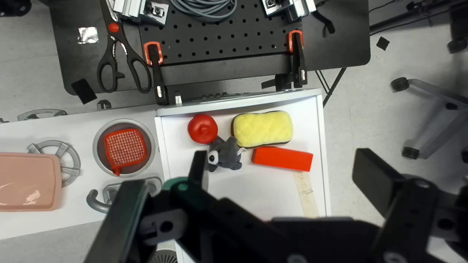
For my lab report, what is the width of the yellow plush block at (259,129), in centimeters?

4.4 cm

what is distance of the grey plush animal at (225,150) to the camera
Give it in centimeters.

35.3 cm

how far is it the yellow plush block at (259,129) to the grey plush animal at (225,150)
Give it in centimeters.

5.4 cm

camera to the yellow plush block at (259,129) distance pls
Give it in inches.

14.2 in

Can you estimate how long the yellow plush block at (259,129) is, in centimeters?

8.5 cm

